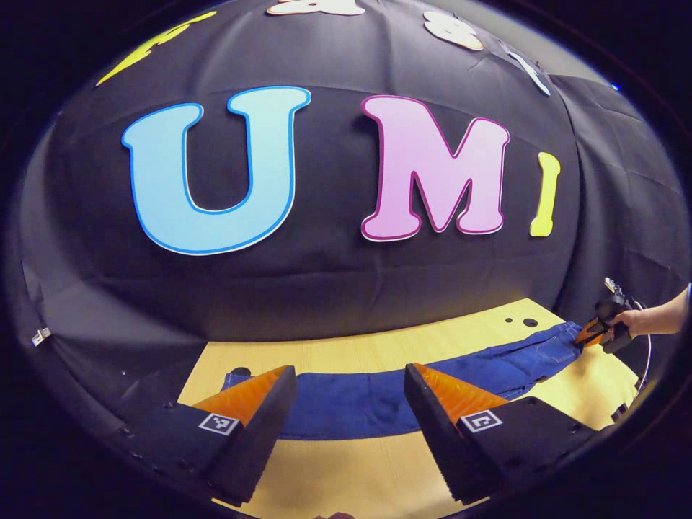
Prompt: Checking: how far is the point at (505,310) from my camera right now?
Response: It's about 23.2 in away.

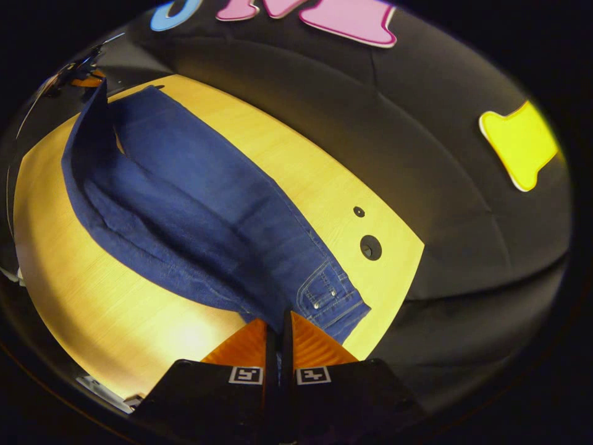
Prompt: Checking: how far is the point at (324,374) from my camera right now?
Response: It's about 2.2 in away.

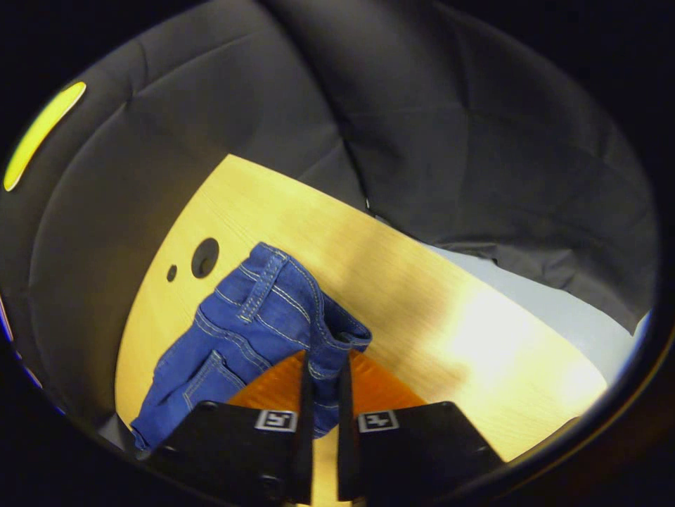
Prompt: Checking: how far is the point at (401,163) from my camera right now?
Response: It's about 16.9 in away.

